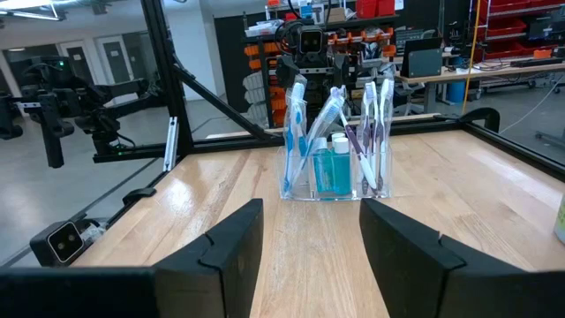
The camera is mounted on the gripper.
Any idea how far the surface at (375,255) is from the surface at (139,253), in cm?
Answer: Approx. 39.3 centimetres
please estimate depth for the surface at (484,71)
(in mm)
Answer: Approx. 2050 millimetres
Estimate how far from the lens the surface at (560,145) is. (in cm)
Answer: Approx. 244.0 centimetres
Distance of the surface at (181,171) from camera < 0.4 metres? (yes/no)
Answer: No
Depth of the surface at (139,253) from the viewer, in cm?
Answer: Approx. 39.1 centimetres
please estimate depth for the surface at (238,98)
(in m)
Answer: Approx. 4.090 metres
